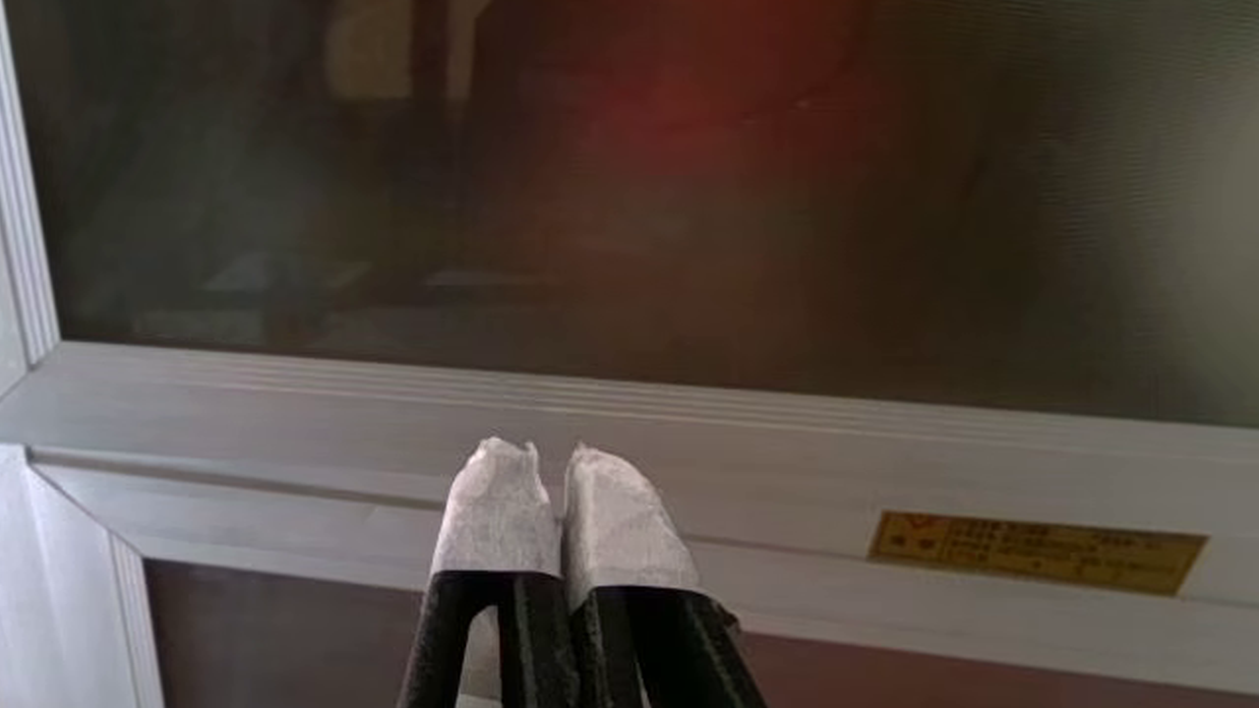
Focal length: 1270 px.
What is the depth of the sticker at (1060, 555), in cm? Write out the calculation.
Actual span ≈ 8.4 cm
Edge pixels: (875, 540), (1191, 566)
Apparent span = √((1191 − 875)² + (566 − 540)²) = 317 px
Distance from the camera = focal length × actual span ÷ apparent span = 1270 × 8.4 ÷ 317 = 33.7 cm
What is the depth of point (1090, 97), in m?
0.292
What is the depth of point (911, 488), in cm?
34.6
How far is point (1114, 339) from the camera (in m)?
0.325
